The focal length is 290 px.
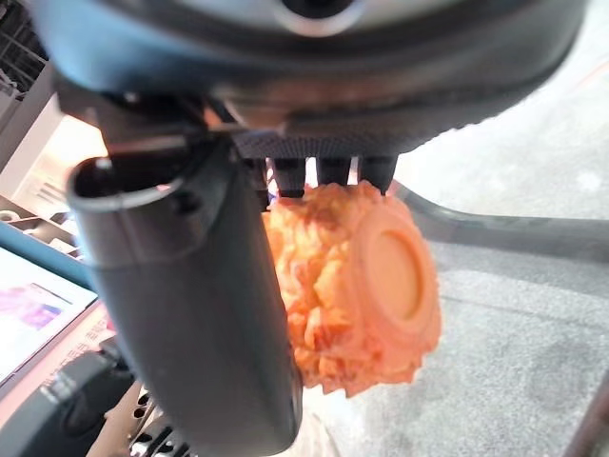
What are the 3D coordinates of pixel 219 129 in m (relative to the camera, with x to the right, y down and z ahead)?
(-0.014, -0.018, 0.048)

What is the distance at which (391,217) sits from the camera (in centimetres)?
9.9

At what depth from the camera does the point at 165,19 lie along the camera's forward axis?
39 millimetres

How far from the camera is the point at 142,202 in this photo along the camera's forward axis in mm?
38

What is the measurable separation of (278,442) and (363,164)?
9.4 cm

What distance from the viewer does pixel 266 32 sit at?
40mm

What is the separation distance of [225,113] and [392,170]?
0.280 ft

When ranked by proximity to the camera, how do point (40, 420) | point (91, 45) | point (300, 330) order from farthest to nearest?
point (40, 420) → point (300, 330) → point (91, 45)

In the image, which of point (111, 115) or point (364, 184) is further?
point (364, 184)

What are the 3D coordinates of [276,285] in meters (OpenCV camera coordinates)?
(-0.006, 0.011, 0.064)

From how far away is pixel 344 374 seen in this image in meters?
0.086

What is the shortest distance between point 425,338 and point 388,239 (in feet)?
0.119

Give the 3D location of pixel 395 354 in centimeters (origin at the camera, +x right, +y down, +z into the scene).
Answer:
(2.9, 3.7, 9.0)

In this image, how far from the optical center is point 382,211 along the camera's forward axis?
0.098 m

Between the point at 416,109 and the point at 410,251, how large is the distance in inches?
2.36

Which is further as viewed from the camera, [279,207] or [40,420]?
[40,420]

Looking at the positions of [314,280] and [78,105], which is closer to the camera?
[78,105]

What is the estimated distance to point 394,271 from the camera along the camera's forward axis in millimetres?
94

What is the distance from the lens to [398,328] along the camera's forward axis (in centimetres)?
9.0

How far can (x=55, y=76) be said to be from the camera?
3.8 centimetres

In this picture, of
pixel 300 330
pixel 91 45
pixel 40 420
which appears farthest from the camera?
pixel 40 420

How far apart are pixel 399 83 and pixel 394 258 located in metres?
0.061
